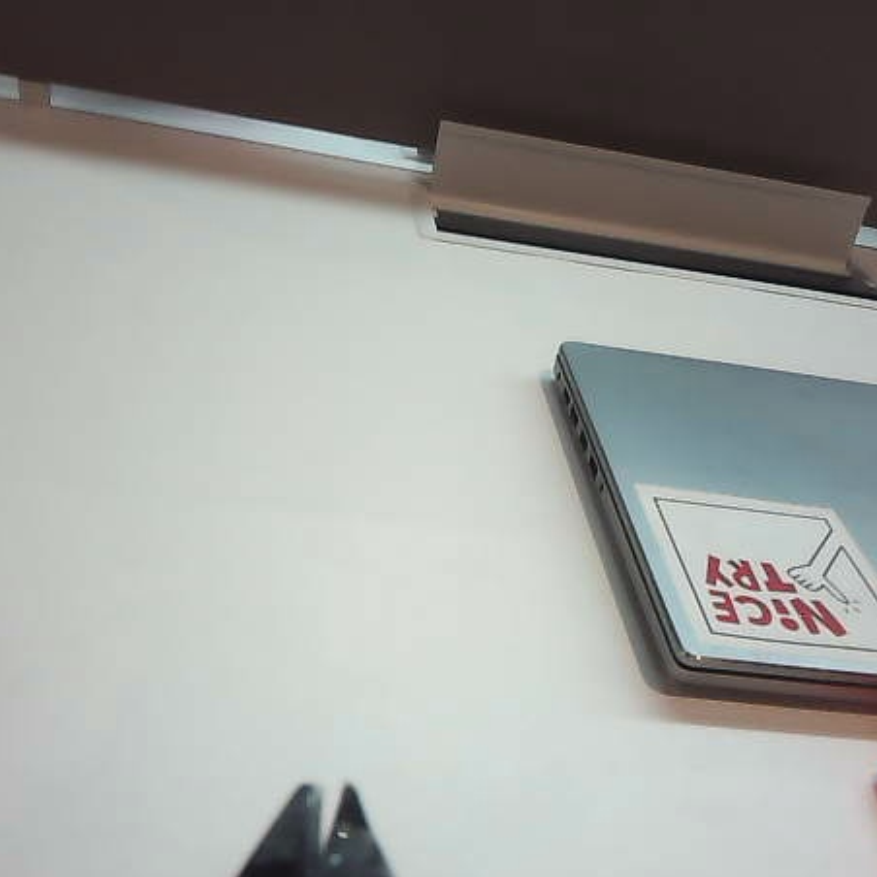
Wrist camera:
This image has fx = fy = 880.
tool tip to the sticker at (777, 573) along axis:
22 cm
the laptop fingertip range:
34 cm
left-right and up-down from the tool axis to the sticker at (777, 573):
right 15 cm, down 12 cm
